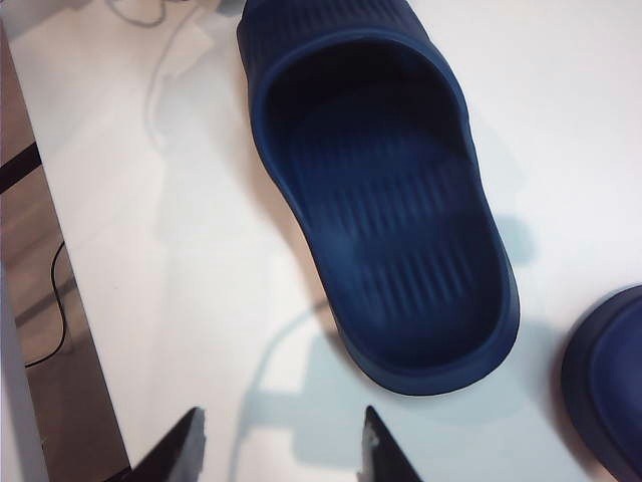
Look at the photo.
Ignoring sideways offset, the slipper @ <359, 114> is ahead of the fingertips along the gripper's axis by 18.9 centimeters.
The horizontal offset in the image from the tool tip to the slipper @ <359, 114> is 2.3 centimeters right.
